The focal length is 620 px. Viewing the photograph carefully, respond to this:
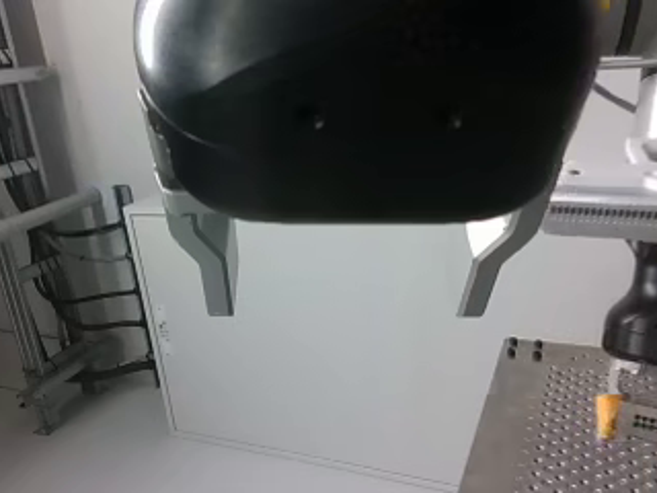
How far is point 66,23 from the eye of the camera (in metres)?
1.750

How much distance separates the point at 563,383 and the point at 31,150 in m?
1.737

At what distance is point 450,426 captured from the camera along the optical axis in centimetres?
148.6

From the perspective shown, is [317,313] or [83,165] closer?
[317,313]

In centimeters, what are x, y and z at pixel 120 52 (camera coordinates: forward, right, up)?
(172.4, -57.9, 53.9)

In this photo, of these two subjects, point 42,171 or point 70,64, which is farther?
point 42,171

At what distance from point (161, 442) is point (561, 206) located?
5.776ft

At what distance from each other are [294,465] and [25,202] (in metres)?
1.155

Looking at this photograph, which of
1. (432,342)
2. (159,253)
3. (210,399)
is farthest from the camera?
(210,399)

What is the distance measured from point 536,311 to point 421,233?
0.911 ft

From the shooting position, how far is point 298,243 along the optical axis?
1.443 m

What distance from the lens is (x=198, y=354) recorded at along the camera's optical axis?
170.1cm

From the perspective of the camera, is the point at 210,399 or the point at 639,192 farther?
the point at 210,399

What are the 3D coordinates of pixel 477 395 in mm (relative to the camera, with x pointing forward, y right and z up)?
(1424, 335, -336)

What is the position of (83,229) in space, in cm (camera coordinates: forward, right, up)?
(199.4, -79.7, 5.7)

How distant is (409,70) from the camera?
0.085m

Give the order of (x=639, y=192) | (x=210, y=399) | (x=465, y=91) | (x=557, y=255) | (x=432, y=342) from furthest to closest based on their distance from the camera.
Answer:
(x=210, y=399) > (x=432, y=342) > (x=557, y=255) > (x=639, y=192) > (x=465, y=91)

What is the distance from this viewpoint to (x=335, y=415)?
5.266 feet

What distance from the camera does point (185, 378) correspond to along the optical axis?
5.765 ft

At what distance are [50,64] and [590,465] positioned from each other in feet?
5.877

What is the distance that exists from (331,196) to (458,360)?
4.481ft

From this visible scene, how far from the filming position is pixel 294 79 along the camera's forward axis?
0.085m

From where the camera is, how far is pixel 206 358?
5.565 ft
